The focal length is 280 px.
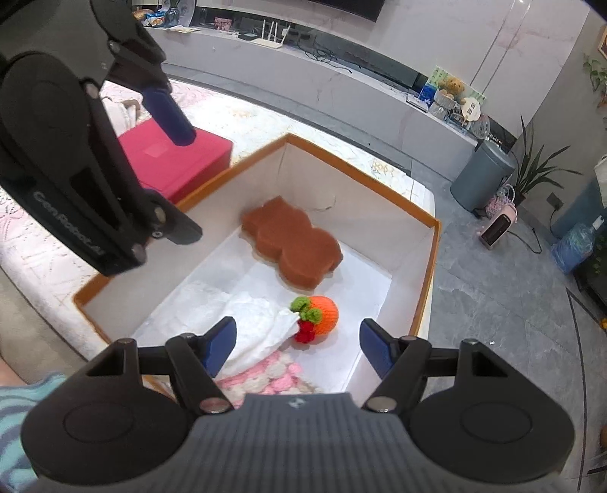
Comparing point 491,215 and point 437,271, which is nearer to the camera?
point 437,271

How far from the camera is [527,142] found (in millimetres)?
1352

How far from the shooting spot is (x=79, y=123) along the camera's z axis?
0.245 feet

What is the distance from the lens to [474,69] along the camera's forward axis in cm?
125.0

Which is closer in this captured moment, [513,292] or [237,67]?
[513,292]

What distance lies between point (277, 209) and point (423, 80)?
5.816 ft

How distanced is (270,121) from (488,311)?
110.5cm

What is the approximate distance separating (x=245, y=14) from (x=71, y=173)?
7.451ft

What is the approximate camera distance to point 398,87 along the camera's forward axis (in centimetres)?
156.8

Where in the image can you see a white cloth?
(254, 322)

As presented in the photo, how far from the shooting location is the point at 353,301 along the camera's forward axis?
342mm

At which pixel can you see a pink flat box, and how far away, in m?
(167, 159), 0.247 m

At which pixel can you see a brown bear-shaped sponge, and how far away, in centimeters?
(294, 247), 33.7 centimeters

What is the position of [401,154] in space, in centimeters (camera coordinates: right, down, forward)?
(60.6, -62.0, 160.5)

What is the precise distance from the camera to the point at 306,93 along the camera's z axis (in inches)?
62.98

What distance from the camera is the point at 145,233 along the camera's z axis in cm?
12.6

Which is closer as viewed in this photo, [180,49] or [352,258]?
[352,258]

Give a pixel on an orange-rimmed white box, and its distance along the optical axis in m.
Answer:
(433, 243), 0.290 m

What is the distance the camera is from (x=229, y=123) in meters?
0.525

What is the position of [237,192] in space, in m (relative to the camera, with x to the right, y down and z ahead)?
(-0.071, -0.070, 0.302)

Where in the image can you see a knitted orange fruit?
(317, 317)

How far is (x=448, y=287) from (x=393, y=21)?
1591mm
